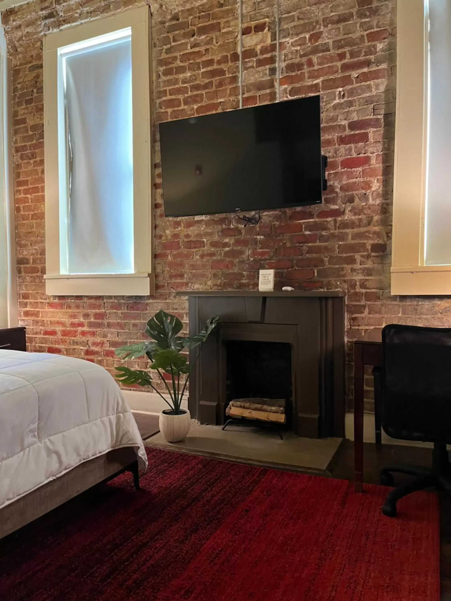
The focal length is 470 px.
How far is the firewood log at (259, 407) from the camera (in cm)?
315.6
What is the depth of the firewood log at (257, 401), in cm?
322.3
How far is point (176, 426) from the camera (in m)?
2.979
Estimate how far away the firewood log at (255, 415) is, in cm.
312.5
